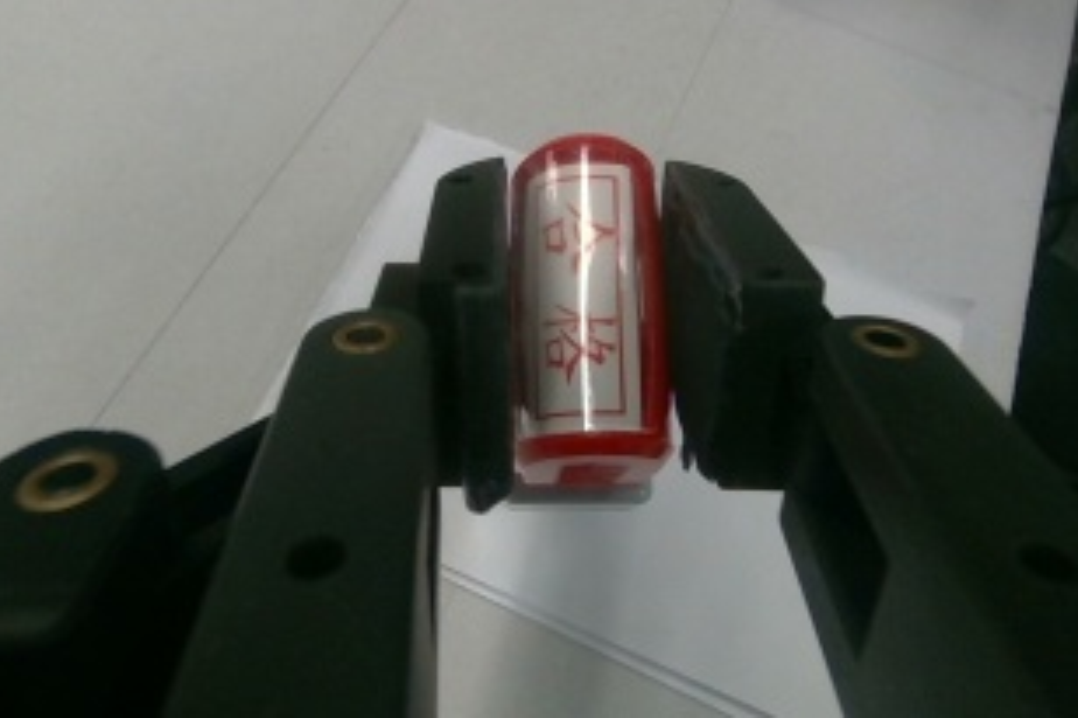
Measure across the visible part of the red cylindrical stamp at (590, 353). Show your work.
Actual size ~ 4.7 cm
Edges: (586, 138), (594, 488)
Size in pixels = sqrt((594 - 586)**2 + (488 - 138)**2) = 350 px
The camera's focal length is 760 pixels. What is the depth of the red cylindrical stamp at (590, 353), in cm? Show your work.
Distance = focal length * actual size / size in pixels = 760 * 4.7 / 350 = 10.2 cm
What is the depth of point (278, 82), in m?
0.220
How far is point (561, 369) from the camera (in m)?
0.096
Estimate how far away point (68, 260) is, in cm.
19.3
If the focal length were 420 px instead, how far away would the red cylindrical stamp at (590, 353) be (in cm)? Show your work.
Distance = focal length * actual size / size in pixels = 420 * 4.7 / 350 = 5.6 cm
